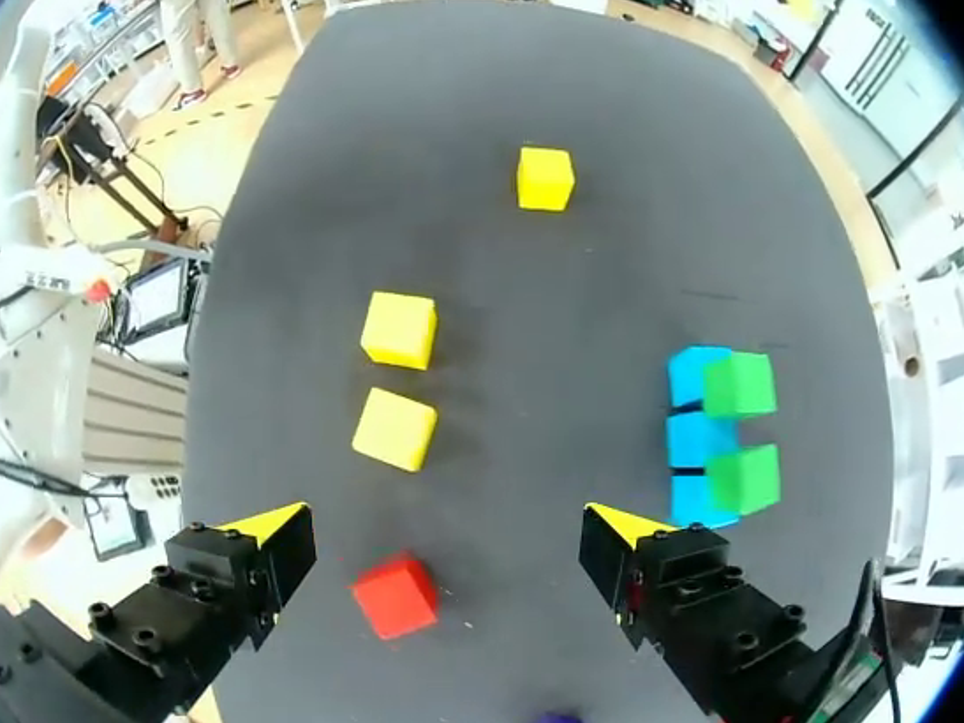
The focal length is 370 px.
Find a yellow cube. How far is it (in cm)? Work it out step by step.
Pixel: (397, 425)
Opposite edges: (360, 417), (429, 442)
Span in the image = √((429 - 360)² + (442 - 417)²) = 73 px
Real span ≈ 3.4 cm
Depth = focal length × real span / span in the image = 370 × 3.4 / 73 = 17.2 cm
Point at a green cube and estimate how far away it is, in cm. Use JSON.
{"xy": [744, 480], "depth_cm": 13.1}
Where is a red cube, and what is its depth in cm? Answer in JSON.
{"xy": [397, 595], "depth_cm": 14.7}
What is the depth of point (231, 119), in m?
1.294
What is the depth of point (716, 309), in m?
0.210
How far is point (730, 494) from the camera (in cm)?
13.9
